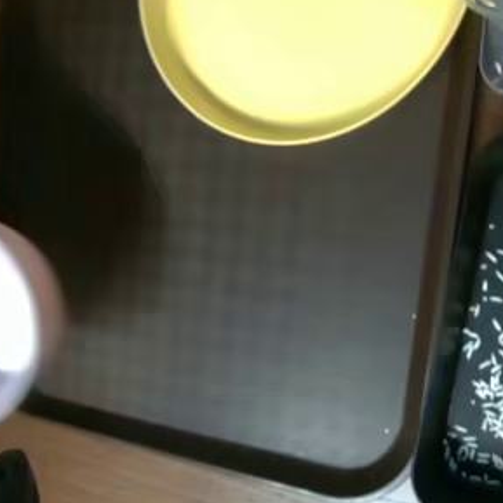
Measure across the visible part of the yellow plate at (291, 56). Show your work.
Real size ≈ 15.3 cm
Edges: (155, 61), (434, 61)
Apparent size = 434 - 155 = 279 px
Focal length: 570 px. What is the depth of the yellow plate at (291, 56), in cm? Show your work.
Distance from the camera = focal length × real size / apparent size = 570 × 15.3 / 279 = 31.3 cm
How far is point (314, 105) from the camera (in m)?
0.306
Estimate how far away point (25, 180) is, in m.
0.379
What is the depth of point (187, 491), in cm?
35.3
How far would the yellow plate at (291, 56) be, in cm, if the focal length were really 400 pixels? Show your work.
Distance from the camera = focal length × real size / apparent size = 400 × 15.3 / 279 = 21.9 cm
